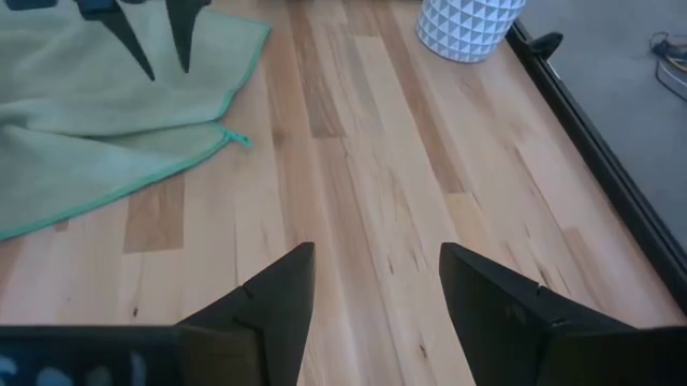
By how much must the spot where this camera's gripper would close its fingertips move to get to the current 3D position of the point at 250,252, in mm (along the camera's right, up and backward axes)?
(-94, -33, -198)

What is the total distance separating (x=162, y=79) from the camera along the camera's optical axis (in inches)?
15.29

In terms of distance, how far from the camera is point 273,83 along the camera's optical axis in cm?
41.9

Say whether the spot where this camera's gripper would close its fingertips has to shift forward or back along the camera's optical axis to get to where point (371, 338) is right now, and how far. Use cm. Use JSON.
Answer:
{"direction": "forward", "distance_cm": 18.2}

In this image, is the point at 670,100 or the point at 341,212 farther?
the point at 670,100

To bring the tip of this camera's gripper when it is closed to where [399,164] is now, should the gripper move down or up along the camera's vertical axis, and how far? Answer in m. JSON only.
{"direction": "up", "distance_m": 0.052}

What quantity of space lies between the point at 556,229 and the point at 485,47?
0.27 metres

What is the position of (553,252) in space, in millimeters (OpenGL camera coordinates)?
(224, -62, -372)

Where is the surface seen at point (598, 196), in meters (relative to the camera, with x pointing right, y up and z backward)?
(0.315, -0.003, -0.430)

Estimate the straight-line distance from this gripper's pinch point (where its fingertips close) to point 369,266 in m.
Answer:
0.22

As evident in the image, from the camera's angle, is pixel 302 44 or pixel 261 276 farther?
pixel 302 44

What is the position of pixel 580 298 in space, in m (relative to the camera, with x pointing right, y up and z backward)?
(0.238, -0.106, -0.350)

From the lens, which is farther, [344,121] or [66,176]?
[344,121]

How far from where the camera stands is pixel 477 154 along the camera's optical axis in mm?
424

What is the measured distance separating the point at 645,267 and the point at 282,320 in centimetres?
47.5

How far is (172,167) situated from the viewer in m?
0.33

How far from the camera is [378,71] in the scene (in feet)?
1.54

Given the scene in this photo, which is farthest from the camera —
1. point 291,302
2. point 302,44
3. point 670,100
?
point 670,100

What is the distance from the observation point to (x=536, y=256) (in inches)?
14.38

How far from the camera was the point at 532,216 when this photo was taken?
393 mm

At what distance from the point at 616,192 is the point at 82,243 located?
56.8cm

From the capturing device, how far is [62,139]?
1.069 ft

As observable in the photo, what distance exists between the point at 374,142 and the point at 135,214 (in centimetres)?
25.1

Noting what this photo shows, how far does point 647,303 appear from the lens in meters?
0.36

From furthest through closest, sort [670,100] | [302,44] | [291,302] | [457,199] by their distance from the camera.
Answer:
[670,100] > [302,44] > [457,199] > [291,302]

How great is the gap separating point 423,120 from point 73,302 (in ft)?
1.29

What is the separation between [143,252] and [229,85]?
0.696 ft
